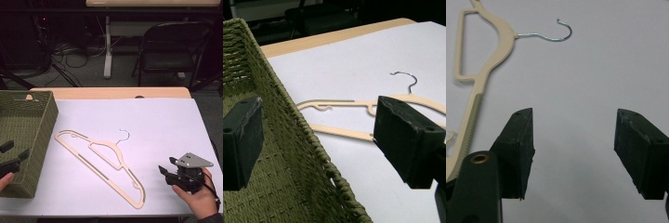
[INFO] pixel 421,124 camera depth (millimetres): 83
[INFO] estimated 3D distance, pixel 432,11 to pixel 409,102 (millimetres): 991
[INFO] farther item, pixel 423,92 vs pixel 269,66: pixel 423,92
